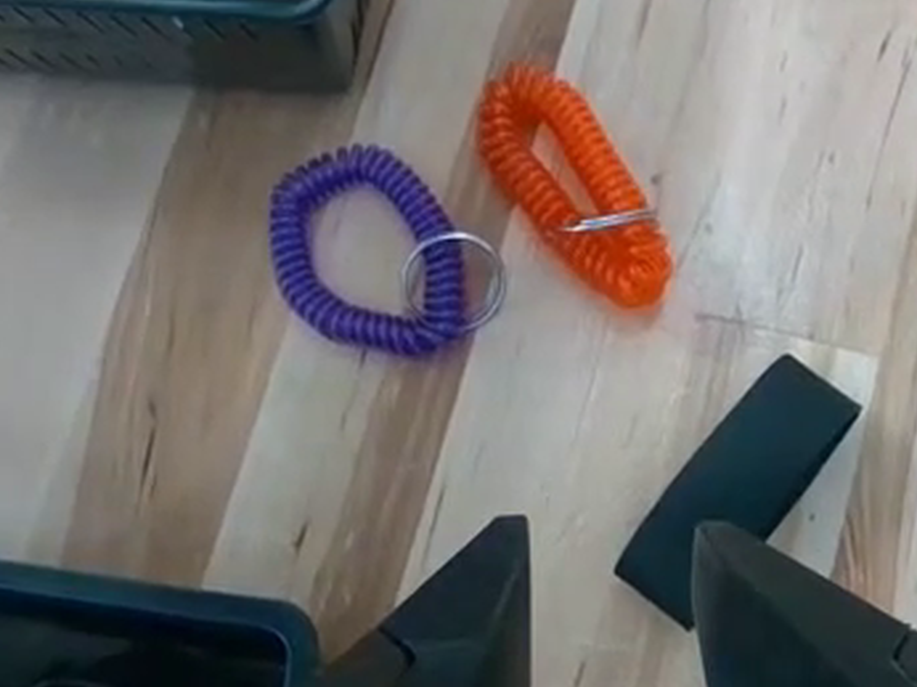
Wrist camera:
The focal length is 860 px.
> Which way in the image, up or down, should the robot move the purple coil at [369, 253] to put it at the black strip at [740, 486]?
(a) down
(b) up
a
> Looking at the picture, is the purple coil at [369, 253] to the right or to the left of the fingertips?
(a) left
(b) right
a
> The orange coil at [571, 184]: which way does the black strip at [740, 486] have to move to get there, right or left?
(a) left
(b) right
a
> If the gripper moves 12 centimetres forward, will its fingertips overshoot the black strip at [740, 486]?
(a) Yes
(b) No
a
